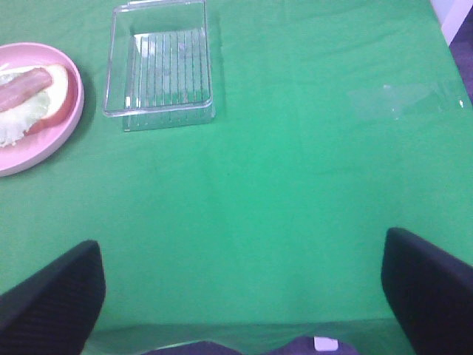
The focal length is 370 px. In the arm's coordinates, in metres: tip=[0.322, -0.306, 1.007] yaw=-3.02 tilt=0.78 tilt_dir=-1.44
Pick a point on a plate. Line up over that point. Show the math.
Plate: at (33, 148)
Going straight down, the gripper lands at: (231, 306)
Offset right in the image: about -0.247 m
Offset up in the image: about 0.186 m
Image right, in the arm's axes = (cos(yaw), sin(yaw)) = (cos(-3.02), sin(-3.02)) = (-0.993, -0.121)
Image up, in the arm's axes = (-sin(yaw), cos(yaw)) = (0.121, -0.993)
Move = offset right * image right + offset up * image up = -0.247 * (-0.993, -0.121) + 0.186 * (0.121, -0.993) = (0.268, -0.155) m
New position = tip + move = (0.322, -0.306) + (0.268, -0.155) = (0.590, -0.461) m
Distance to move = sqrt(0.268^2 + (-0.155)^2) = 0.310 m
Lined up before the move (within 0.02 m)? 0.310 >= 0.02, so no
